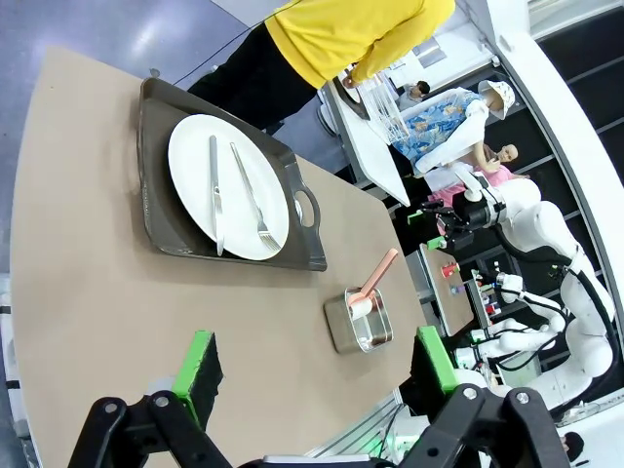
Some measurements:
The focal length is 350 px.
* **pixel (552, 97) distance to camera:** 3677 millimeters
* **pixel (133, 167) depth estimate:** 410 millimeters
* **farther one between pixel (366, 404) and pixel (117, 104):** pixel (366, 404)
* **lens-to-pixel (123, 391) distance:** 291 millimeters
